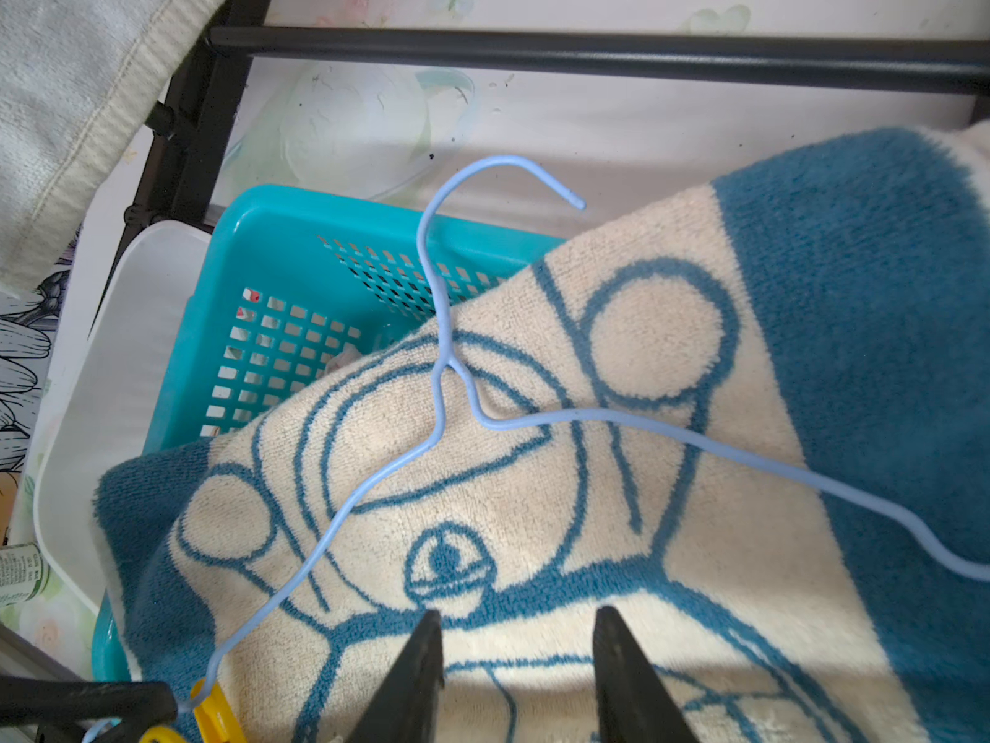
tool-frame planar fingertip move to the basket at pixel (311, 282) - left 126 millimeters / up 29 millimeters
finger alignment to the cream-and-blue towel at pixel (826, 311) - right 79 millimeters / up 57 millimeters
the basket at pixel (311, 282) along-axis offset from the fingertips - 187 millimeters
end effector to the cream-and-blue towel axial - 42 millimeters
